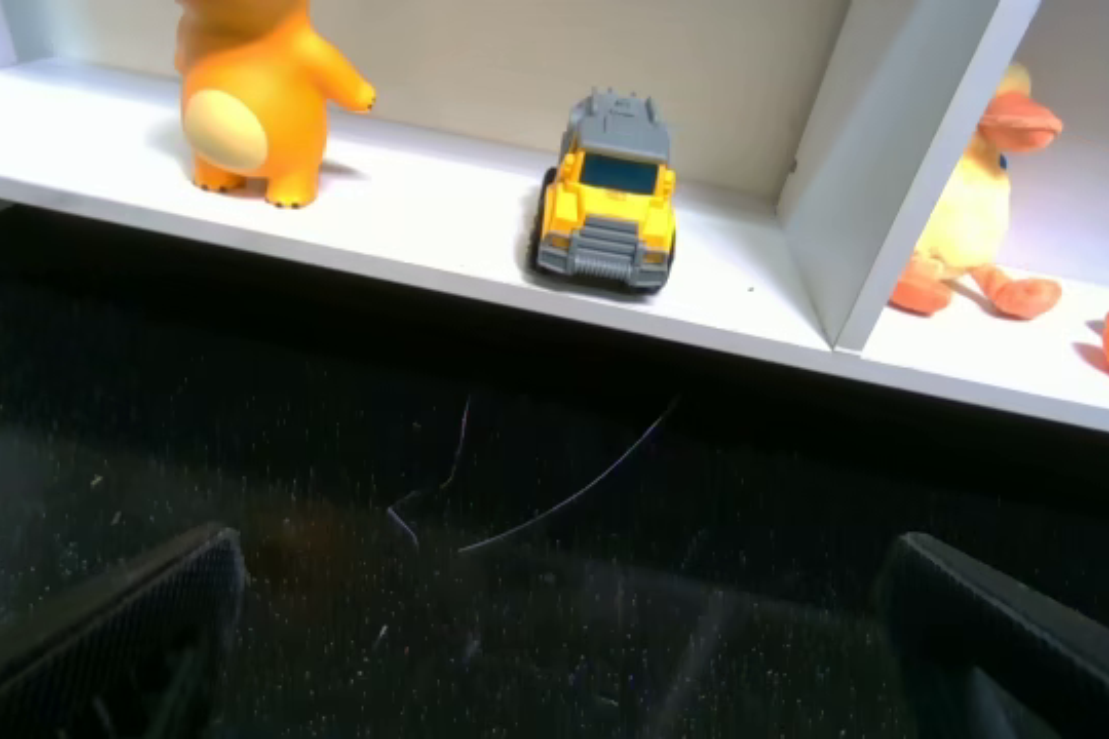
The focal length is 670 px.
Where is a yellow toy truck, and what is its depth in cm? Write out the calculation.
Pixel: (610, 189)
Endpoints: (548, 178), (673, 201)
Size in the image = √((673 - 548)² + (201 - 178)²) = 127 px
True size ≈ 5.5 cm
Distance from the camera = focal length × true size / size in the image = 670 × 5.5 / 127 = 29.0 cm
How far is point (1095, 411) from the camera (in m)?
0.276
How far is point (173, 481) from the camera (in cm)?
29.1
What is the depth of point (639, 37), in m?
0.403
